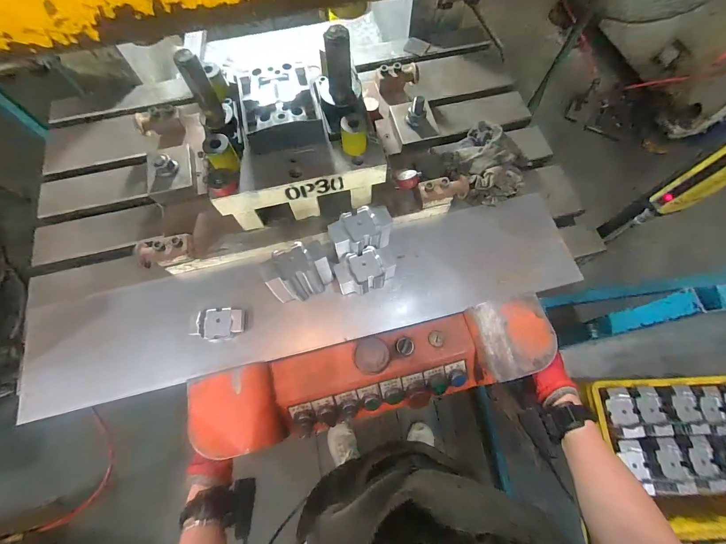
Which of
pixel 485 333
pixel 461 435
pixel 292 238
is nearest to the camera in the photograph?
pixel 485 333

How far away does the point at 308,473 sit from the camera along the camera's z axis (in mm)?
1263

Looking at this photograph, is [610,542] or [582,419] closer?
[610,542]

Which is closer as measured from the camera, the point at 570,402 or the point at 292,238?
the point at 570,402

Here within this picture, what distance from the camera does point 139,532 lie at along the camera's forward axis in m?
1.316

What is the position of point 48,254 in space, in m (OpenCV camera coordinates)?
(-0.571, -0.033, 0.581)

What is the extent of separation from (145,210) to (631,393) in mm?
1047

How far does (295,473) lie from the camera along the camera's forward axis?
1255 millimetres

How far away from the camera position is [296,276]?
505 millimetres

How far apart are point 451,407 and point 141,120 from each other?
1328mm

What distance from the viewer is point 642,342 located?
0.819 m

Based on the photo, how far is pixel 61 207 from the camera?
0.651 m

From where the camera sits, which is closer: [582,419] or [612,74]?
[582,419]

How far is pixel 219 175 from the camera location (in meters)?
0.483

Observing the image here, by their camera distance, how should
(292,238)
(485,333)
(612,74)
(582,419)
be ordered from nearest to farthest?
(582,419) < (485,333) < (292,238) < (612,74)

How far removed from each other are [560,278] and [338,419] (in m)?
0.479

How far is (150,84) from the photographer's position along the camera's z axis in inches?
30.76

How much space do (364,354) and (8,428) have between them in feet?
5.565

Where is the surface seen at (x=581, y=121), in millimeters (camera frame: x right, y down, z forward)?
(1326, -913, 1934)

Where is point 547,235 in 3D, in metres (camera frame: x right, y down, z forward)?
(0.364, -0.073, 0.629)

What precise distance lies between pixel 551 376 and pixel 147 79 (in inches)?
42.21

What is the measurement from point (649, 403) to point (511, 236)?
43.0 centimetres

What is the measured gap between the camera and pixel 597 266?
1.458 meters
